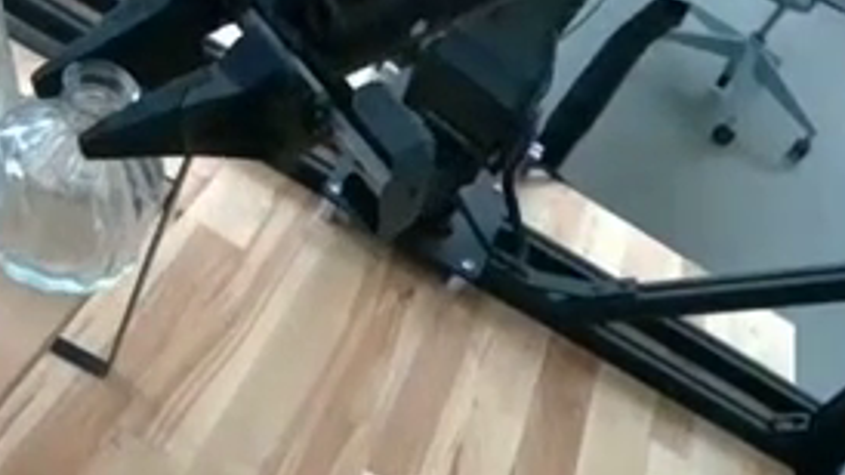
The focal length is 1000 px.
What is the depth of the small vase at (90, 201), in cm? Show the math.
Physical size ≈ 7.5 cm
Edge pixels: (6, 117), (137, 248)
Size in pixels = √((137 - 6)² + (248 - 117)²) = 185 px
Distance from the camera = focal length · physical size / size in pixels = 1000 · 7.5 / 185 = 40.5 cm
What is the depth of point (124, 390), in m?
0.552
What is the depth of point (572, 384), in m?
0.730
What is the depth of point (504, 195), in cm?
70.4
